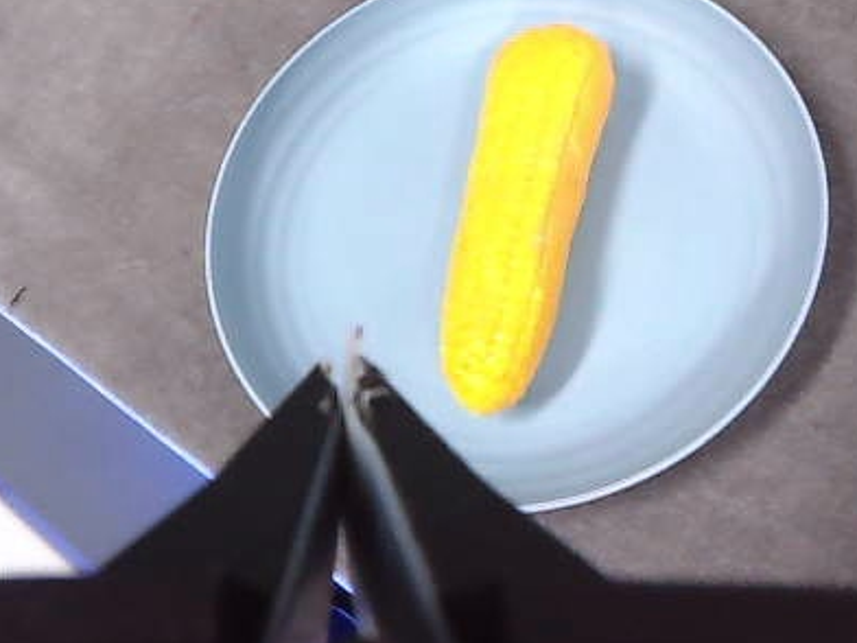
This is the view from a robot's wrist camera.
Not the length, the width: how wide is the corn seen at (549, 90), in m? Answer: 0.035 m.
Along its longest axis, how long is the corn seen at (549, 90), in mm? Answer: 129 mm.
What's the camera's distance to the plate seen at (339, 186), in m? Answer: 0.363 m.
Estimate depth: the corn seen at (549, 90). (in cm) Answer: 31.4 cm.
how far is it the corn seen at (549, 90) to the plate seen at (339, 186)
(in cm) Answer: 8.9 cm.
